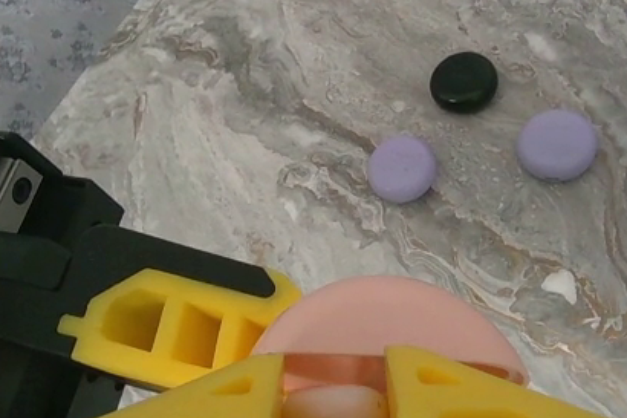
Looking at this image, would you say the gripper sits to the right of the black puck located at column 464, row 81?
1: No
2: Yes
1
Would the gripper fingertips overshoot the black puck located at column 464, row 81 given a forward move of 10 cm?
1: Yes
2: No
2
